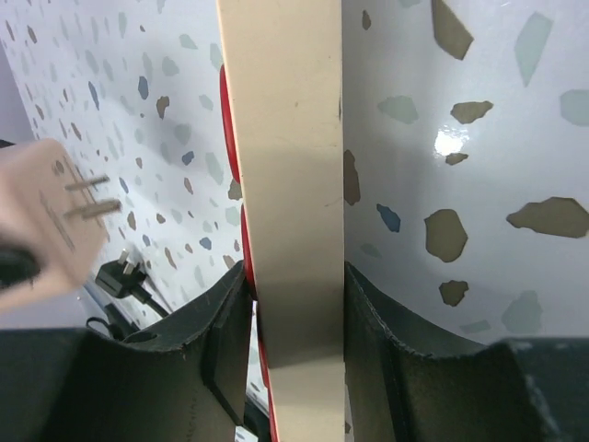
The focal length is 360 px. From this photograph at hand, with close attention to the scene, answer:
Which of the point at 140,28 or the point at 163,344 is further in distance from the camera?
the point at 140,28

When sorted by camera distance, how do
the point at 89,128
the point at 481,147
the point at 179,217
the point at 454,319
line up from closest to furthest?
the point at 481,147 → the point at 454,319 → the point at 179,217 → the point at 89,128

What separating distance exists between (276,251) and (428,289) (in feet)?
0.166

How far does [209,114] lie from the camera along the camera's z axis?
154 millimetres

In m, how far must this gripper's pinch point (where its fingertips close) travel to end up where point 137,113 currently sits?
0.128

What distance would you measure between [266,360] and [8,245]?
0.340 feet

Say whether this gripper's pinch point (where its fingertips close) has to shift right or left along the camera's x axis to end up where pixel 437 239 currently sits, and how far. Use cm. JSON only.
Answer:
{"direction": "right", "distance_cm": 4.1}

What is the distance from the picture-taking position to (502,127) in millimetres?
82

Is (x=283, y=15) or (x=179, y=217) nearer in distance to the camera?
(x=283, y=15)

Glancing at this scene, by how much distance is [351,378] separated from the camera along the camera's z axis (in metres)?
0.117

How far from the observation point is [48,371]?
32mm

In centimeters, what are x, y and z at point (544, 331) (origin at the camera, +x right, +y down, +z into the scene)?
(6.4, 2.8, 9.4)

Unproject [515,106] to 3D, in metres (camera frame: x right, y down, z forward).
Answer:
(0.047, -0.026, 0.078)

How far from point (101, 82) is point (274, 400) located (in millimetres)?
201

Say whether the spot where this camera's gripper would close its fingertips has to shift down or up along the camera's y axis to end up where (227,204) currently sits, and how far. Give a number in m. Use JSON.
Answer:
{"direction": "up", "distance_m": 0.028}

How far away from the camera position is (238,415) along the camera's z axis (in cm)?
10.4

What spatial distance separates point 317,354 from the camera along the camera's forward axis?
119 mm

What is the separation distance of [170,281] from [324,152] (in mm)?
219

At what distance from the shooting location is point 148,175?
22.1 centimetres

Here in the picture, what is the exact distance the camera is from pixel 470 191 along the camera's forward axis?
0.093m

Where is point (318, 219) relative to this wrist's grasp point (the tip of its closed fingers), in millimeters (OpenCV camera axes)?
(6, -20, -51)

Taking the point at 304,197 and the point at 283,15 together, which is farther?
the point at 304,197

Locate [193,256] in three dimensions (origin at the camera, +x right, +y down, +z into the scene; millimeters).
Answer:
(-67, 18, 225)

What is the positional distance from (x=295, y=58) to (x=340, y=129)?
0.75 inches

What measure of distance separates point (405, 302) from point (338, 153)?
0.201 feet

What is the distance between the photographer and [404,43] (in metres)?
0.088

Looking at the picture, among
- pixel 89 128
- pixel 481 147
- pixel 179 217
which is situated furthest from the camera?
pixel 89 128
